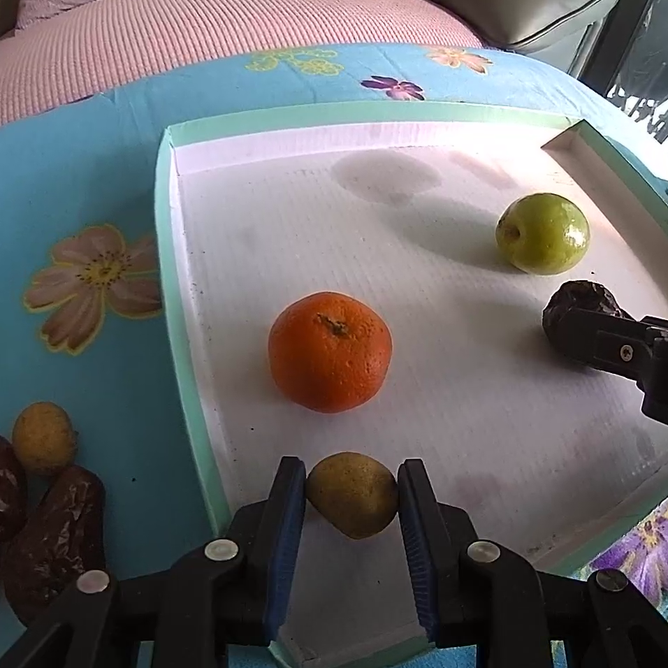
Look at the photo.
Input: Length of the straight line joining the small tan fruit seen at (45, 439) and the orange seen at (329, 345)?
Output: 9.5 centimetres
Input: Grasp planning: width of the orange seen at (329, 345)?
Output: 3.8 centimetres
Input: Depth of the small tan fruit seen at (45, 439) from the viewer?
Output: 10.9 centimetres
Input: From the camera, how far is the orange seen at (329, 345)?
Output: 12.4 centimetres
